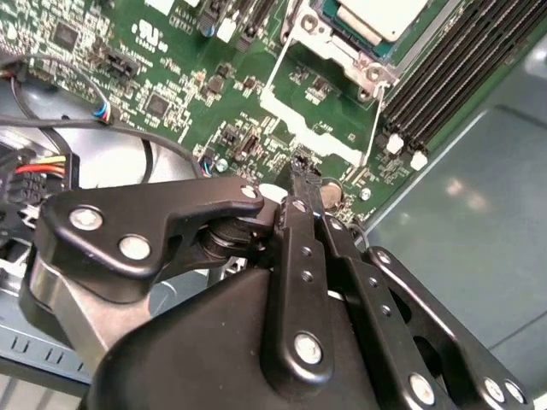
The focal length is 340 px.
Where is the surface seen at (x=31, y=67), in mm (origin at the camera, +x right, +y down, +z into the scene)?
(-138, -77, 191)

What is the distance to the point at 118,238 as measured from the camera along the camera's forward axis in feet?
0.228

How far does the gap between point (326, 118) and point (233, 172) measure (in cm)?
7.0

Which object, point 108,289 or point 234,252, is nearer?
point 108,289

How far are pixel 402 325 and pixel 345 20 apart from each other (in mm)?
157

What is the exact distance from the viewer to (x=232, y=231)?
0.113m

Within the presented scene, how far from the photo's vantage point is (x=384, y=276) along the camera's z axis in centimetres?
11.2

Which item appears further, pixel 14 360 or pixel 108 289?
pixel 14 360

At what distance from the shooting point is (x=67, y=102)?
21.5 centimetres

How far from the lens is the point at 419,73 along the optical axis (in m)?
0.193

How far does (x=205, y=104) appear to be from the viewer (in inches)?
8.03

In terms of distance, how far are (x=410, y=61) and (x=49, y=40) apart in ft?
0.662

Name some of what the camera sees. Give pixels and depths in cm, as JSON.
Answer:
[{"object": "cpu cover", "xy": [324, 35], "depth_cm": 18.2}]

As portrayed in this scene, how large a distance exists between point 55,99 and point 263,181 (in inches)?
5.65

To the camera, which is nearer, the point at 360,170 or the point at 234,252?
the point at 234,252

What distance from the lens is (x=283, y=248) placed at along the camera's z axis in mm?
92

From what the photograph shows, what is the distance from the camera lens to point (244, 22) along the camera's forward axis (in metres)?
0.176

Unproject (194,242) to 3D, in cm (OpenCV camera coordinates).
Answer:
(-2.5, 1.3, 10.9)
